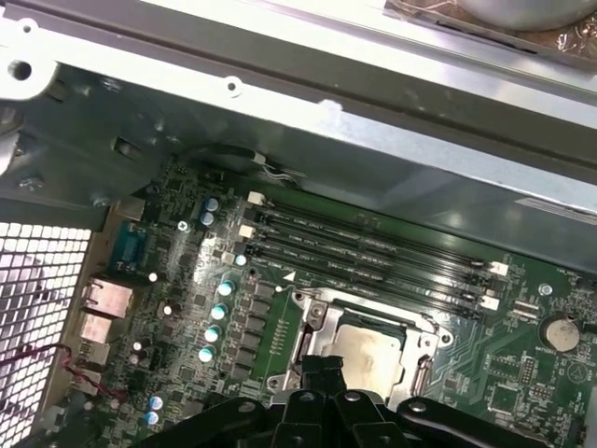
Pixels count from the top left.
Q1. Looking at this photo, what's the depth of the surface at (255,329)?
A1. About 22.3 centimetres.

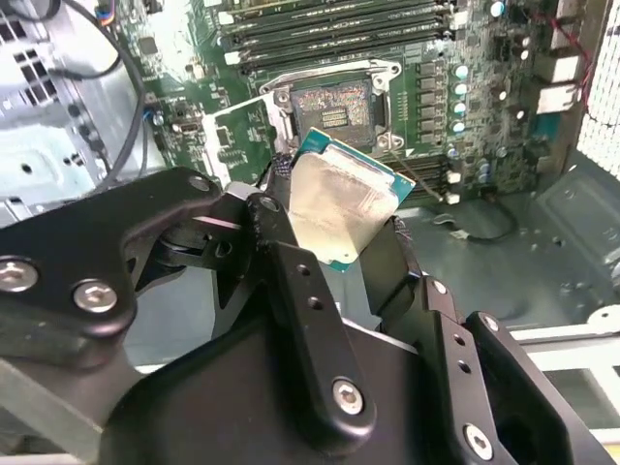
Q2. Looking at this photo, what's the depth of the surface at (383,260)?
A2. About 14.2 centimetres.

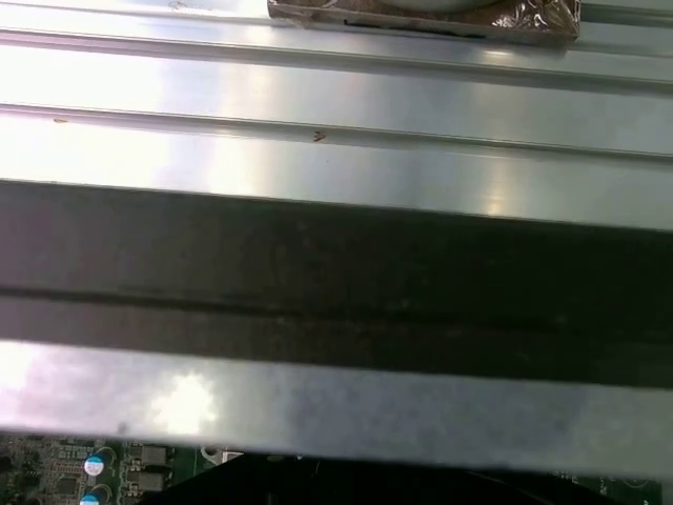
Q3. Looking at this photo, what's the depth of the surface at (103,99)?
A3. About 21.2 centimetres.

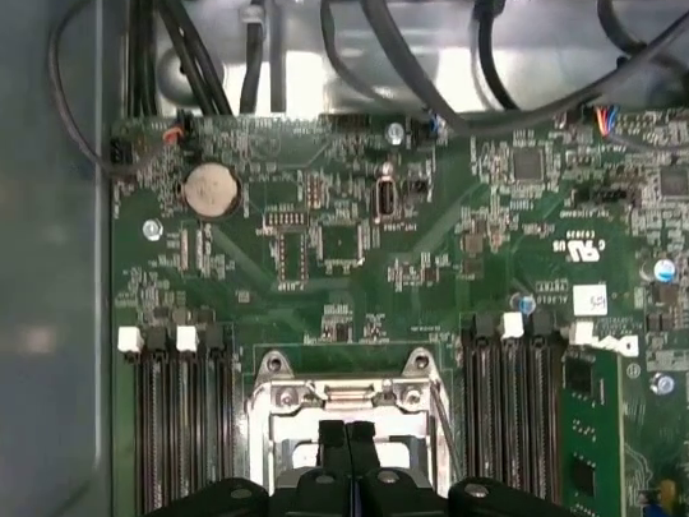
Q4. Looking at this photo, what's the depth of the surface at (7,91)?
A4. About 12.9 centimetres.

